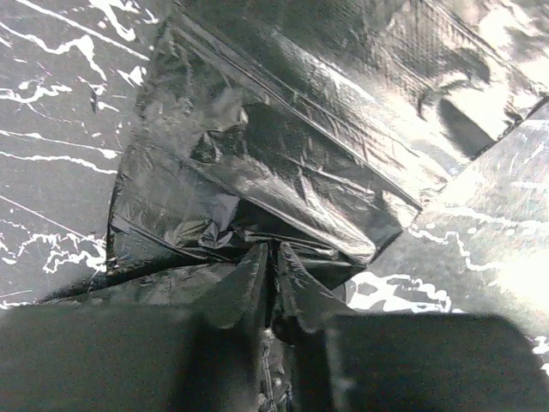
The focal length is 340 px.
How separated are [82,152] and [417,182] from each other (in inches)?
5.30

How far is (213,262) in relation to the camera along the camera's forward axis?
0.15 m

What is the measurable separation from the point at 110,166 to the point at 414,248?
134 mm

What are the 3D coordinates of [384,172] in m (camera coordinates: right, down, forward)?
(0.041, -0.014, 0.125)

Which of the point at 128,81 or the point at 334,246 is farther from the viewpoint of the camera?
the point at 334,246

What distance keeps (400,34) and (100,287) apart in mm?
176

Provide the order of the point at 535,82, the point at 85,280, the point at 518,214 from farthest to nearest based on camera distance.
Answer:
the point at 85,280
the point at 518,214
the point at 535,82

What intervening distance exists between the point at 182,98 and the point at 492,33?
4.07 inches

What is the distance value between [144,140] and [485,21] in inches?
4.86

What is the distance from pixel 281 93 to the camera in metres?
0.12

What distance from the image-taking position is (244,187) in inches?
5.20

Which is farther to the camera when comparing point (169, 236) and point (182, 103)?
point (169, 236)

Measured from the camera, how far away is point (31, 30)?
0.379 feet

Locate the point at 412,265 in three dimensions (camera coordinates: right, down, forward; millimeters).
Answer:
(61, 25, 150)

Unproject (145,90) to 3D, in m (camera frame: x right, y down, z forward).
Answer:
(-0.048, -0.043, 0.122)

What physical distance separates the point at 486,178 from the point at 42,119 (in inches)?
6.90

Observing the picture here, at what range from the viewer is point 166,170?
13.5 cm

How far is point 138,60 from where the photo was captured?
0.12 metres

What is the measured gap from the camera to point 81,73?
121 mm

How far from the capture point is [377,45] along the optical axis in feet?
0.35

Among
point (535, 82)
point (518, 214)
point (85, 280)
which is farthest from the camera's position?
point (85, 280)

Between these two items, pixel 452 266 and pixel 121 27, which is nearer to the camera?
pixel 121 27

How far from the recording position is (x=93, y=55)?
118 millimetres
